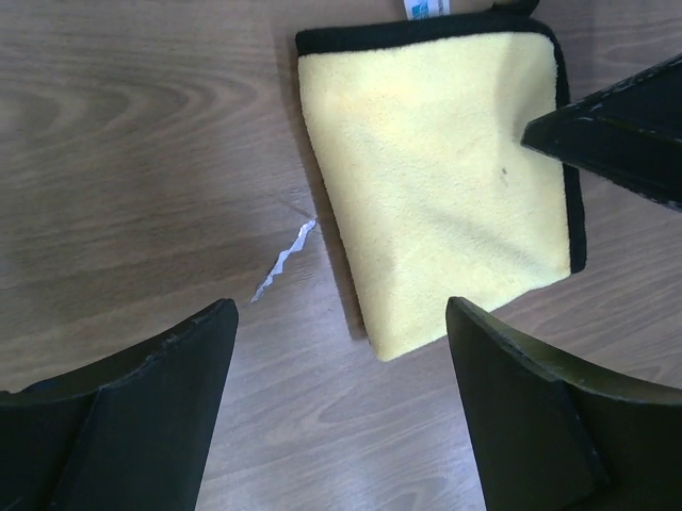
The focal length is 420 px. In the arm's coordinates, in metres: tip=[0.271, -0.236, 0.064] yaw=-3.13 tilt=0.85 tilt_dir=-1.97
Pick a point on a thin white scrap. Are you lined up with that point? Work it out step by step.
Thin white scrap: at (281, 261)
Going straight down, the gripper lands at: (292, 281)
Error right in the image ≈ -0.006 m
Error up in the image ≈ 0.009 m
Image right, in the arm's axes = (cos(yaw), sin(yaw)) = (cos(-3.13), sin(-3.13)) = (-1.000, -0.012)
Image up, in the arm's axes = (-sin(yaw), cos(yaw)) = (0.012, -1.000)
Move = error right × image right + error up × image up = -0.006 × (-1.000, -0.012) + 0.009 × (0.012, -1.000) = (0.006, -0.009) m
New position = tip + move = (0.271, -0.236) + (0.006, -0.009) = (0.277, -0.245) m
Distance to move = √(0.006² + (-0.009)²) = 0.011 m
Lined up (within 0.02 m)? 0.011 < 0.02, so yes
